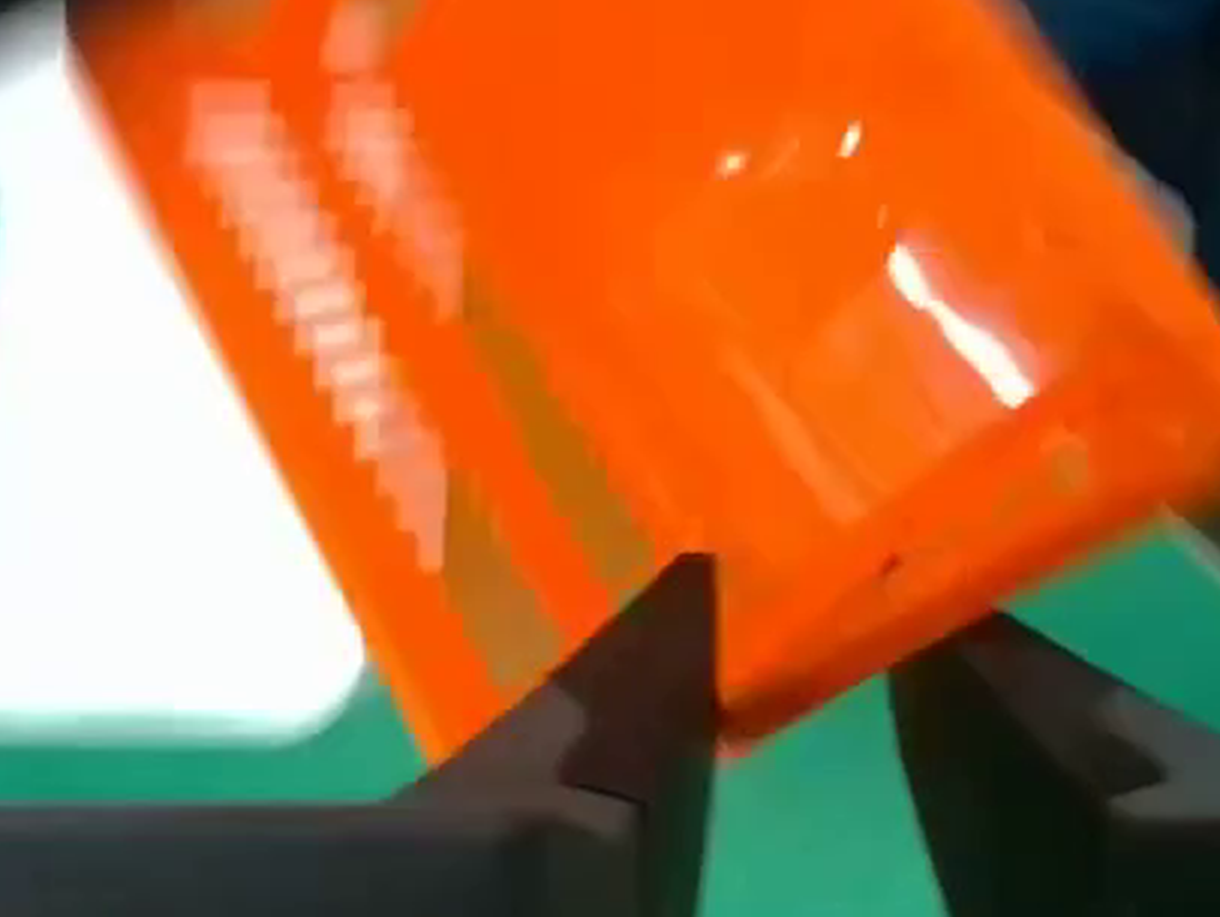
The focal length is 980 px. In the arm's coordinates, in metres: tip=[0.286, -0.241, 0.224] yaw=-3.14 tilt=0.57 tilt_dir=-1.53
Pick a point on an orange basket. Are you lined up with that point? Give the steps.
Orange basket: at (680, 263)
Where the gripper would land: (801, 612)
Gap right in the image ≈ -0.017 m
Gap up in the image ≈ 0.060 m
Image right, in the arm's axes = (cos(yaw), sin(yaw)) = (cos(-3.14), sin(-3.14)) = (-1.000, -0.002)
Image up, in the arm's axes = (-sin(yaw), cos(yaw)) = (0.002, -1.000)
Move = gap right * image right + gap up * image up = -0.017 * (-1.000, -0.002) + 0.060 * (0.002, -1.000) = (0.017, -0.060) m
Goal = tip + move = (0.286, -0.241) + (0.017, -0.060) = (0.303, -0.301) m
Distance to move = sqrt(0.017^2 + (-0.060)^2) = 0.062 m
Lined up (within 0.02 m)? 0.062 >= 0.02, so no
